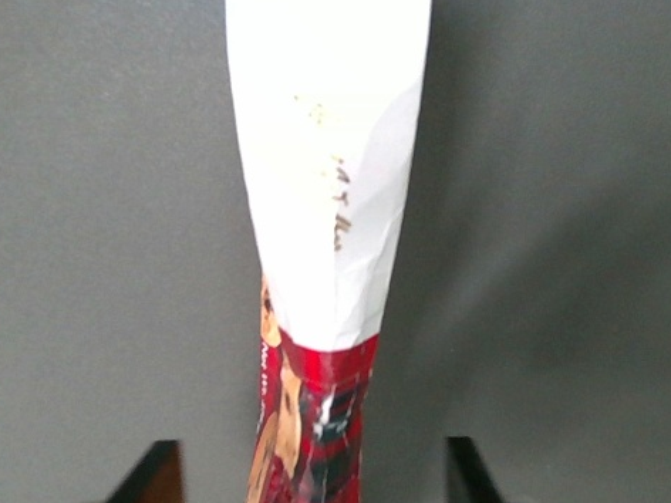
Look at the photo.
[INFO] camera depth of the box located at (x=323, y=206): 107 mm
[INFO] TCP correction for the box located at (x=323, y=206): right 7 mm and up 73 mm
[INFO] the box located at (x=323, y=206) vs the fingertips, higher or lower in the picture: higher
